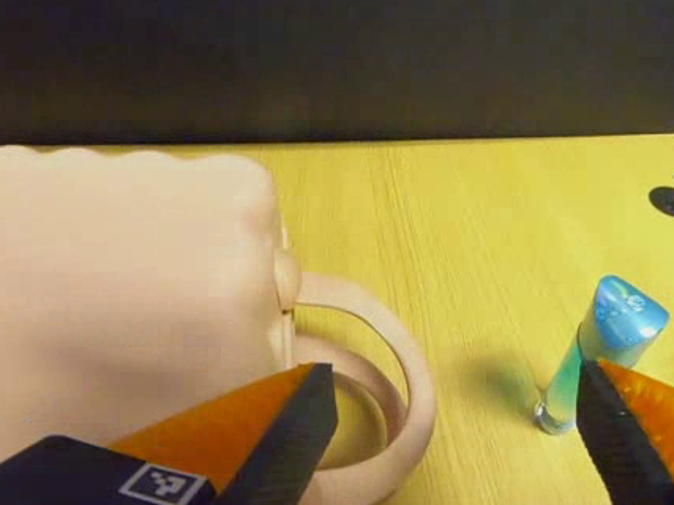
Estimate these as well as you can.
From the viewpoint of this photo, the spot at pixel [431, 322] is 0.329 m away.
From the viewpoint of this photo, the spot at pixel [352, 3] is 0.344 m away.
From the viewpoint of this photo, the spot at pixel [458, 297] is 0.342 m away.
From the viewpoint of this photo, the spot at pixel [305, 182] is 0.426 m away.
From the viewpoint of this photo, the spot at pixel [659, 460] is 0.083 m away.
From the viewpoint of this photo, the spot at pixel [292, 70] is 0.399 m away.
